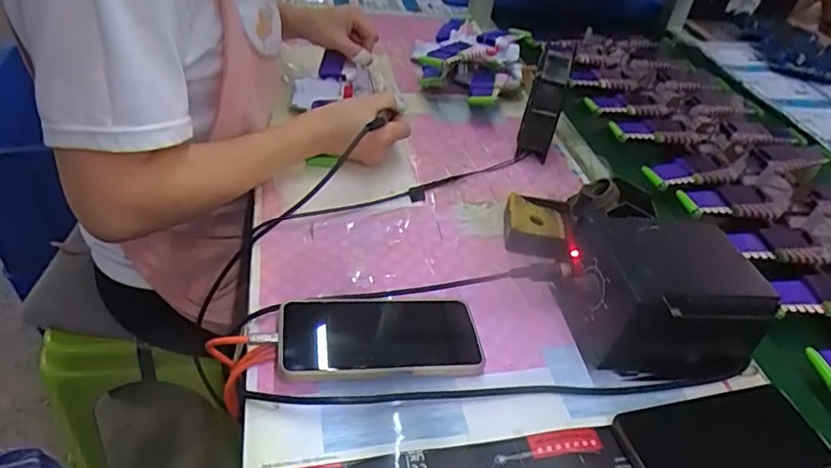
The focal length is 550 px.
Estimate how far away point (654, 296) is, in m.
0.431
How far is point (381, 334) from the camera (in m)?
0.455
